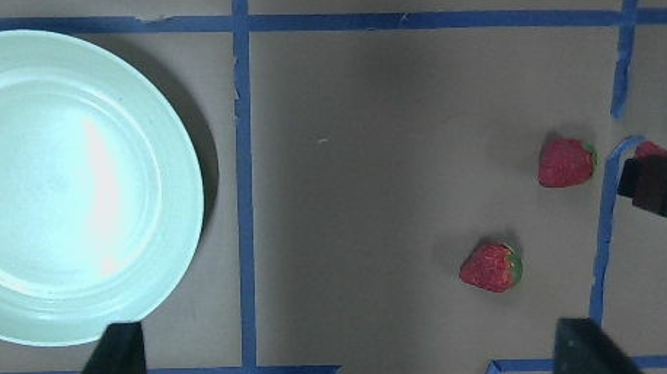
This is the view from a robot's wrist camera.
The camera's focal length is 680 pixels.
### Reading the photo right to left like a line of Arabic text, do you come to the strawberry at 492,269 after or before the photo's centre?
before

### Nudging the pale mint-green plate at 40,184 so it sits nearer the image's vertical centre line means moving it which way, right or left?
right

